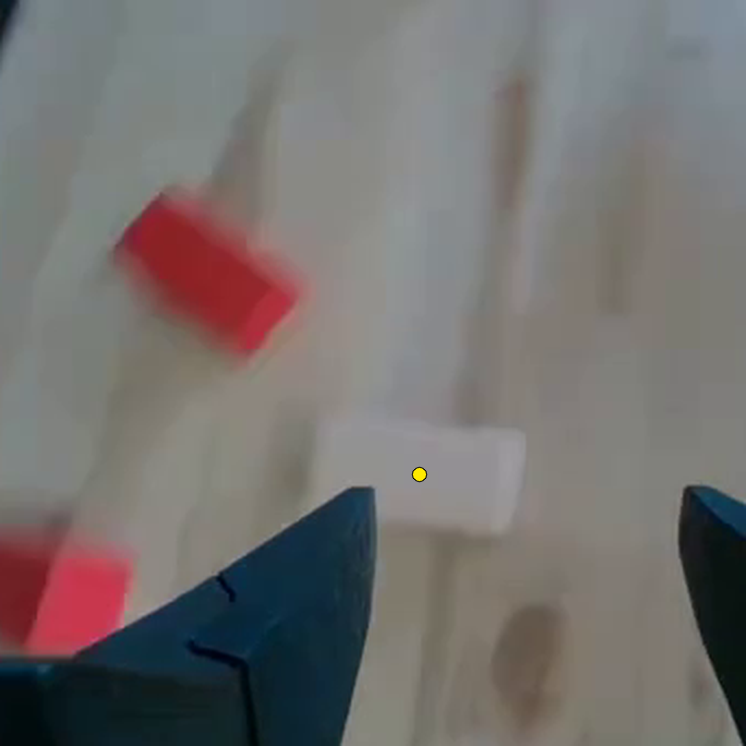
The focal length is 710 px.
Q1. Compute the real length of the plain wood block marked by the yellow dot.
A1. 6.2 centimeters.

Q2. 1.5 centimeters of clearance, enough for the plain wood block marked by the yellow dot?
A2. No.

